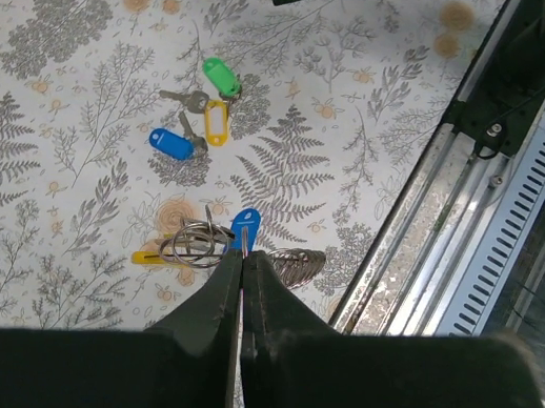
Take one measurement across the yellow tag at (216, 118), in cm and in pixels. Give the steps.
Real size ~ 4.8 cm
Endpoints: (216, 101), (216, 145)
Apparent size = 145 - 101 = 44 px
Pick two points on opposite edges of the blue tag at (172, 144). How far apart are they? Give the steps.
Real size ~ 4.8 cm
Endpoints: (151, 134), (193, 154)
Apparent size = sqrt((193 - 151)**2 + (154 - 134)**2) = 47 px
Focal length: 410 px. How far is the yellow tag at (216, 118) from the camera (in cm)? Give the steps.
Depth = focal length * real size / apparent size = 410 * 4.8 / 44 = 44.7 cm
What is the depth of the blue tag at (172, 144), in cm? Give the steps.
Depth = focal length * real size / apparent size = 410 * 4.8 / 47 = 41.9 cm
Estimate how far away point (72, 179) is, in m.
0.41
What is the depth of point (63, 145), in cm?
41.6
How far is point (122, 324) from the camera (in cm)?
38.6
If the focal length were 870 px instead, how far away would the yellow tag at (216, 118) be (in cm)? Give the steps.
Depth = focal length * real size / apparent size = 870 * 4.8 / 44 = 94.9 cm
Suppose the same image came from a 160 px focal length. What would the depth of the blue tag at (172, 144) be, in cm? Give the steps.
Depth = focal length * real size / apparent size = 160 * 4.8 / 47 = 16.3 cm
